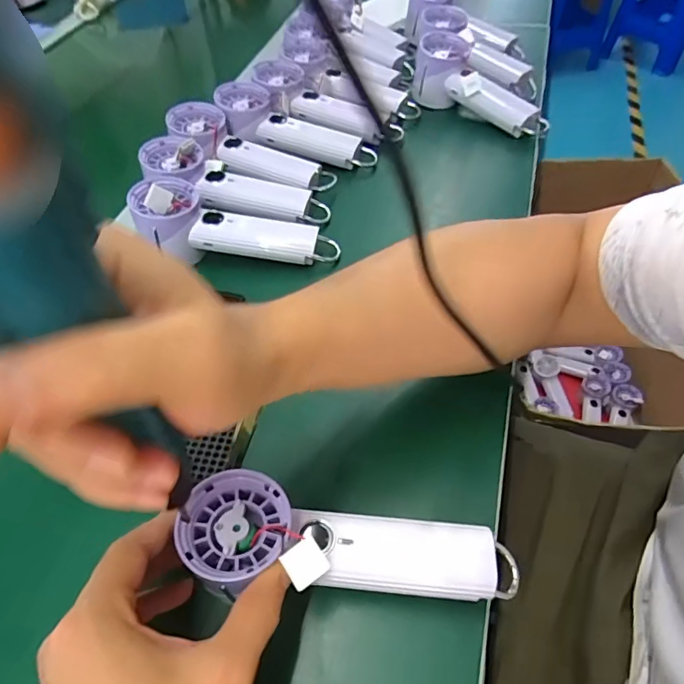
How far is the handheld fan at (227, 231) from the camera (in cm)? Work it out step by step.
Opposite edges: (127, 195), (335, 265)
Real size ≈ 21.1 cm
Size in pixels = √((335 - 127)² + (265 - 195)²) = 219 px
Focal length ≈ 470 px
Depth = focal length × real size / size in pixels = 470 × 21.1 / 219 = 45.3 cm
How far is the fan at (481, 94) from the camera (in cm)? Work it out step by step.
Opposite edges: (415, 66), (539, 108)
Real size ≈ 16.2 cm
Size in pixels = √((539 - 415)² + (108 - 66)²) = 131 px
Depth = focal length × real size / size in pixels = 470 × 16.2 / 131 = 58.1 cm
